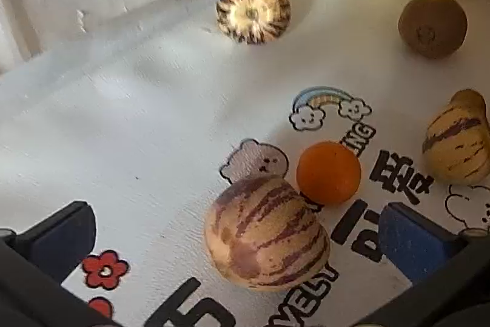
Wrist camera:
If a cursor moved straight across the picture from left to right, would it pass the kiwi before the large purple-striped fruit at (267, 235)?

no

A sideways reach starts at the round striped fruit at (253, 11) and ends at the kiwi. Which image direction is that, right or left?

right

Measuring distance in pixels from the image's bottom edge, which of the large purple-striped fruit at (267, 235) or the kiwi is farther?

the kiwi

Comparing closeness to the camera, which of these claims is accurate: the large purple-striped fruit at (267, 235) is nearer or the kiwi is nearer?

the large purple-striped fruit is nearer

